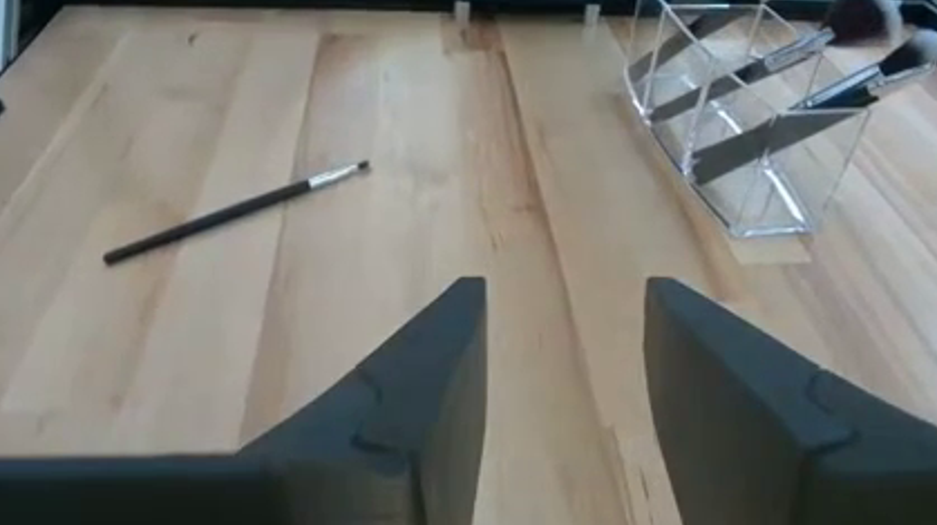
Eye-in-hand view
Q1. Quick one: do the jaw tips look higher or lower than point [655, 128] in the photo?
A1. lower

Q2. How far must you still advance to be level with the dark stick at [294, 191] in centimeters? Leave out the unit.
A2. 26.0

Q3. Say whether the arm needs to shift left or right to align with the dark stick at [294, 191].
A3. left

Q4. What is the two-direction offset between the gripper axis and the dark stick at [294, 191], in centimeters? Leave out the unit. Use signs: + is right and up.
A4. -12.2, -8.1

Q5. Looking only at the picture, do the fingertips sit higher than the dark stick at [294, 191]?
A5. no

